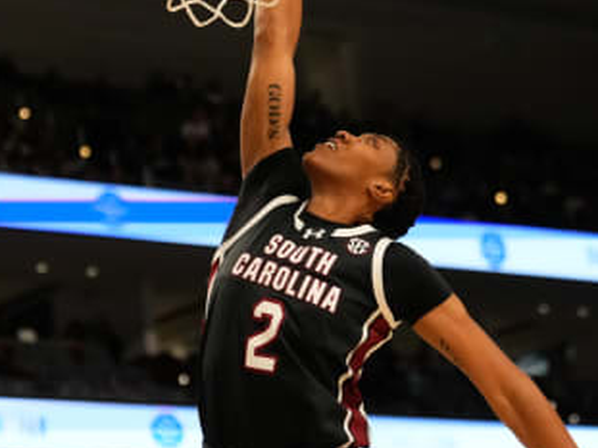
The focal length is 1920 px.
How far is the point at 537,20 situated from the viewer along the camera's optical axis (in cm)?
2899

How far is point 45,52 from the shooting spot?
26914 mm

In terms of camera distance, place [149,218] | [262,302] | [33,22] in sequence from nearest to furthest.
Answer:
[262,302], [149,218], [33,22]

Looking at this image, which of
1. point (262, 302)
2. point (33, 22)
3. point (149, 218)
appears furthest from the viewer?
point (33, 22)

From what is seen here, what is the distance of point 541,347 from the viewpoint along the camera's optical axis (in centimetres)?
3183

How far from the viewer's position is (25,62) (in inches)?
1052

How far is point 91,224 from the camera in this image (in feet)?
72.1

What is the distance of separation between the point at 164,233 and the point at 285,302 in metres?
18.1

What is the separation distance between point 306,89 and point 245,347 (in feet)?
80.0

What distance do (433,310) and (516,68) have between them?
85.5ft

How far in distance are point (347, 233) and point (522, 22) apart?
24777 mm

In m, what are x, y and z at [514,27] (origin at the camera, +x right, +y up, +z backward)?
(3.25, 2.96, -29.04)

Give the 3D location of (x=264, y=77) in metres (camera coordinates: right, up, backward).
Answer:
(-0.09, 0.37, -4.83)

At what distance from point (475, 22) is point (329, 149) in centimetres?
2442

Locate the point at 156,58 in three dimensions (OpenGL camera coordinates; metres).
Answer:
(-2.06, 2.40, -27.75)

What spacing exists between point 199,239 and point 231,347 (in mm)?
18434

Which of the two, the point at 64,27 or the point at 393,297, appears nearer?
the point at 393,297

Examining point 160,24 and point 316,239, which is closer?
point 316,239

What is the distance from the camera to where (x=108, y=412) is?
2070cm

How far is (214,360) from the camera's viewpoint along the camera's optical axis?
14.5ft

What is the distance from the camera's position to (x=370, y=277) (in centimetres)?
447

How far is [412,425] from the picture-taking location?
23.0 meters

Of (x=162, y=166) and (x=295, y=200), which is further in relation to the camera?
(x=162, y=166)
